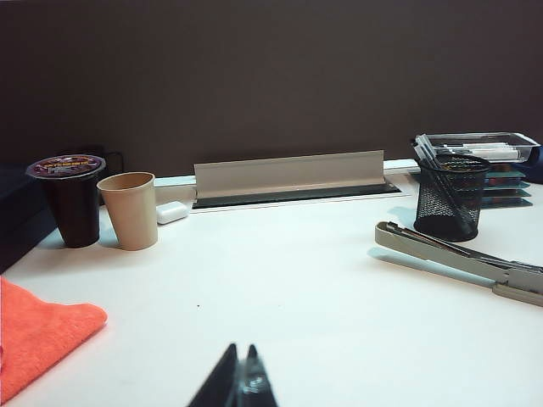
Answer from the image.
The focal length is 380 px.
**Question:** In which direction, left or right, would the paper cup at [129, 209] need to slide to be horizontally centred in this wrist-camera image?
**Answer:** right

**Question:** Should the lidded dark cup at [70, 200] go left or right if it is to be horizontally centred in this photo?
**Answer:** right

